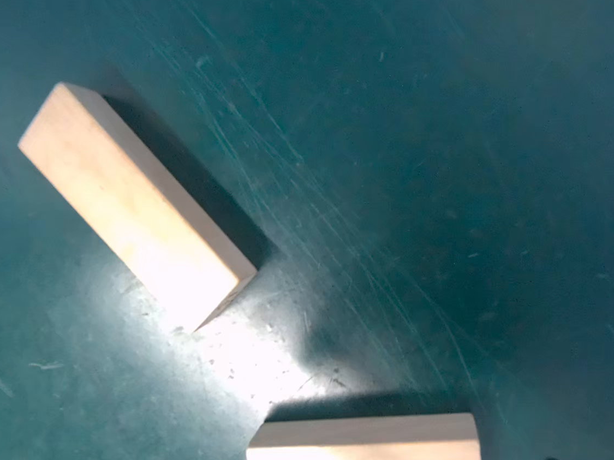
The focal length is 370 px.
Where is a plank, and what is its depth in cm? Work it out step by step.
Position in the image: (78, 142)
Edge pixels: (98, 234), (168, 171)
Span in pixels = √((168 − 98)² + (234 − 171)²) = 94 px
Actual span ≈ 2.7 cm
Depth = focal length × actual span / span in pixels = 370 × 2.7 / 94 = 10.6 cm
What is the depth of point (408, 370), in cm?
12.4
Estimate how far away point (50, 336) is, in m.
0.14
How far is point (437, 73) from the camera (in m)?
0.11
